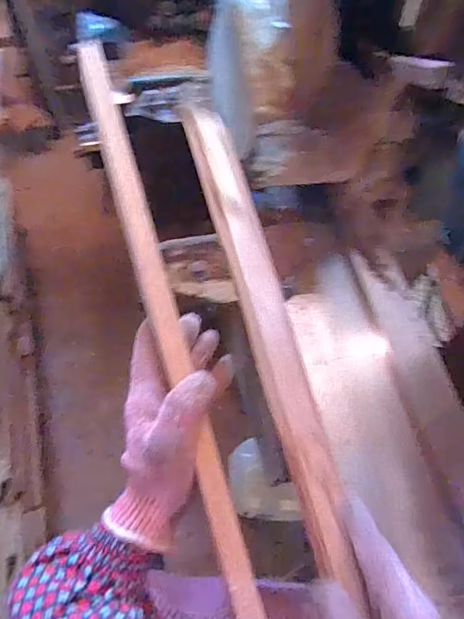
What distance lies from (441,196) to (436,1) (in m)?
0.533

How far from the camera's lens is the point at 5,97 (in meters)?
1.741

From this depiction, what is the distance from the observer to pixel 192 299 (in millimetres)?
641

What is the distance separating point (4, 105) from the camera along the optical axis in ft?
5.801

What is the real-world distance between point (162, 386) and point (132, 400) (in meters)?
0.025

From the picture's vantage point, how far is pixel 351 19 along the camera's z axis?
1.770 ft

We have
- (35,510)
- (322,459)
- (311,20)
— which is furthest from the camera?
(35,510)

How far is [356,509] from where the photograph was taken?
360 millimetres

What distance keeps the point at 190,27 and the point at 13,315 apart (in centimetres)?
84.3

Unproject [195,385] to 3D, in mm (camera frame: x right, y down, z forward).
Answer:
(-27, 55, 326)

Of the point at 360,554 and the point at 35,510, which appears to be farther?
the point at 35,510

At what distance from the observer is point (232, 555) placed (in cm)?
32.0

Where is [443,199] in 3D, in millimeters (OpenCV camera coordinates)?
(490, -255, 1037)

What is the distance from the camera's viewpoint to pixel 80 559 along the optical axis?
1.003 feet

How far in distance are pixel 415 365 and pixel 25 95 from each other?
1.809 m

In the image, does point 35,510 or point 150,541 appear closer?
point 150,541

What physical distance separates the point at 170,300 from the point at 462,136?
2.913 ft

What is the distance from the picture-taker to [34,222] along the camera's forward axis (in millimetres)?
1934

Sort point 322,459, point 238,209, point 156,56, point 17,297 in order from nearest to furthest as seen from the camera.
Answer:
1. point 322,459
2. point 238,209
3. point 156,56
4. point 17,297

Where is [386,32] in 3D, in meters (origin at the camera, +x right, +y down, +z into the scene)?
(0.202, -0.362, 0.581)

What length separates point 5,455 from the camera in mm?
990

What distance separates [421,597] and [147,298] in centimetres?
29.9

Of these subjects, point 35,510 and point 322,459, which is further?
point 35,510
